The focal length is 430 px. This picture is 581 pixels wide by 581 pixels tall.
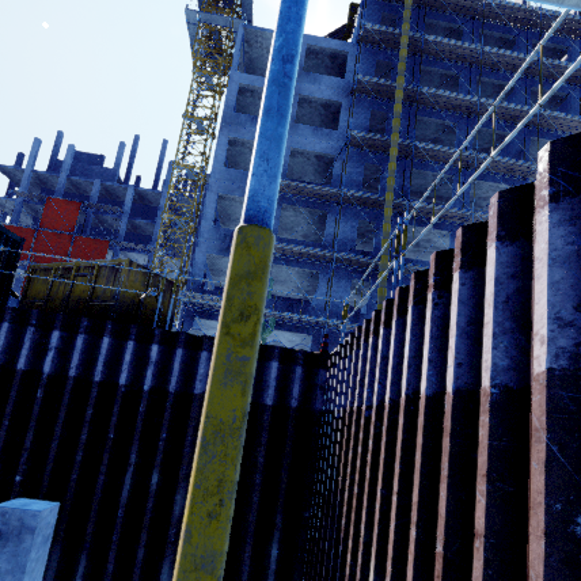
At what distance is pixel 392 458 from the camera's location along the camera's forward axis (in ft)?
13.4

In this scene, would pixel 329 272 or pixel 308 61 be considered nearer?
pixel 329 272

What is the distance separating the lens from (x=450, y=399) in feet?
9.58

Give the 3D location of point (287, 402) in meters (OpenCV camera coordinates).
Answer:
(-0.07, 2.36, 8.86)

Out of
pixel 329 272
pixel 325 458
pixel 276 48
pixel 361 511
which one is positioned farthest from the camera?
pixel 329 272

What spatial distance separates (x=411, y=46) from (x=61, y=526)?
33.6 meters

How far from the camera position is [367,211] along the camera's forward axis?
28038 mm

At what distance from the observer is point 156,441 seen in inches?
331

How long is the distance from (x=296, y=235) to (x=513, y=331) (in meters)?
30.8

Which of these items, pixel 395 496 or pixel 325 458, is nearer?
pixel 395 496

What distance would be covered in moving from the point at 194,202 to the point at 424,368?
125ft

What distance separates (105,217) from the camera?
5330 centimetres

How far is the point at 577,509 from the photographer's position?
1.71 m

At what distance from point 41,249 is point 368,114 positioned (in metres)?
37.9

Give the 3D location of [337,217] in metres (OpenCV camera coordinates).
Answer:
(2.95, -4.42, 27.76)

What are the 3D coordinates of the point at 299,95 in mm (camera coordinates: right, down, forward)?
(609, -12762, 30353)

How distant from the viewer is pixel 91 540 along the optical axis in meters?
7.77

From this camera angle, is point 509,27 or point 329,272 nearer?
point 329,272

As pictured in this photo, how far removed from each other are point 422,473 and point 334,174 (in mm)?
26952

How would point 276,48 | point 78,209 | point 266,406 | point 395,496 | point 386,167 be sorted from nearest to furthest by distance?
point 276,48, point 395,496, point 266,406, point 386,167, point 78,209

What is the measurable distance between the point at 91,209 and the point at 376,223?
38.1 m

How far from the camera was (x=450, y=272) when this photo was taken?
360 centimetres

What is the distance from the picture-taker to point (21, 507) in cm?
582
